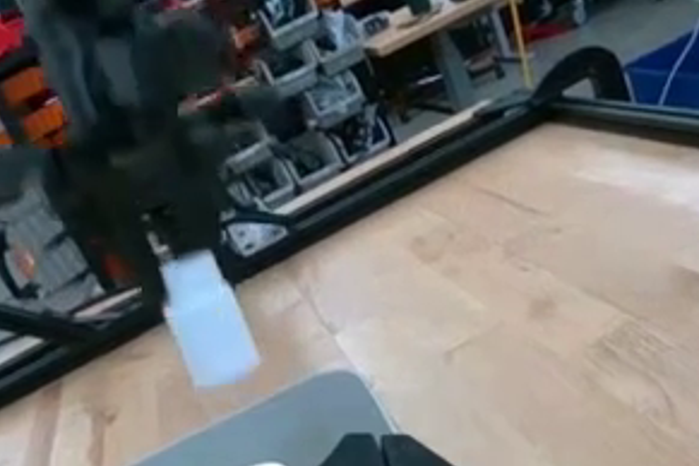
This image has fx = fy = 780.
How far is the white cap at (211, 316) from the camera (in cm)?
42.4
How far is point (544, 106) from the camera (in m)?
0.77
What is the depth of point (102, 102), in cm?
39.6
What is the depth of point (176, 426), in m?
0.56
